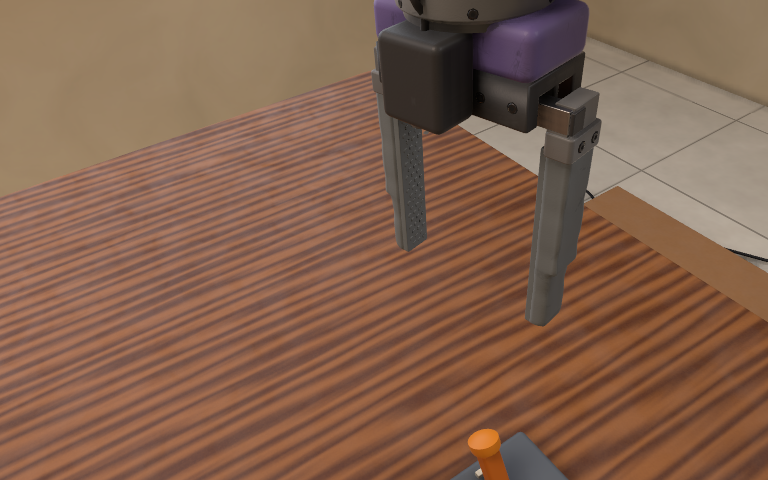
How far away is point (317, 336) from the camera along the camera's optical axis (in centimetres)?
77.2

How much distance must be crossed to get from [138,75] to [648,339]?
2130mm

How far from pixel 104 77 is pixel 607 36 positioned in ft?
8.035

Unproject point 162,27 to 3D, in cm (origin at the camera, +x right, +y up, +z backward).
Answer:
(-83.6, 80.2, -222.0)

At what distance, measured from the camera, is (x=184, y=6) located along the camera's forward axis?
2.224m

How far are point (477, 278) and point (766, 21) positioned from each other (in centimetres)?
234.9

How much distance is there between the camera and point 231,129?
1193 mm

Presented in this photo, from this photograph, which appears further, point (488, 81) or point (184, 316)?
point (184, 316)

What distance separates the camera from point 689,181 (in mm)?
2196

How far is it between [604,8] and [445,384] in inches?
115.22

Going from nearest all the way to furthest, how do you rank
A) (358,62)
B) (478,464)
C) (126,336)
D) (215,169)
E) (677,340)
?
(478,464) < (677,340) < (126,336) < (215,169) < (358,62)

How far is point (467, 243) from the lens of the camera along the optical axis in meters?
0.891

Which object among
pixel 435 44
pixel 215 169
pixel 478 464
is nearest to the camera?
pixel 435 44

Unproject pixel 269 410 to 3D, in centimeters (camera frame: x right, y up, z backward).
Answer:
(-13.5, -20.0, -69.2)

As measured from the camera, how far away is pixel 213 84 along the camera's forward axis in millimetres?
2451

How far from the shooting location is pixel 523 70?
21.0 cm

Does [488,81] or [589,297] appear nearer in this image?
[488,81]

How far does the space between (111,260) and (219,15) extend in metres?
1.689

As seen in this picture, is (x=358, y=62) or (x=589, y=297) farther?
(x=358, y=62)

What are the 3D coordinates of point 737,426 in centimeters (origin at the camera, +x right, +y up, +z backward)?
(38.5, -20.3, -64.2)

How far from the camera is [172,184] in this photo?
105.7cm

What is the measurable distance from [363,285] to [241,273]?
0.609ft

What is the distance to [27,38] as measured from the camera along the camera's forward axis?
2.000 m
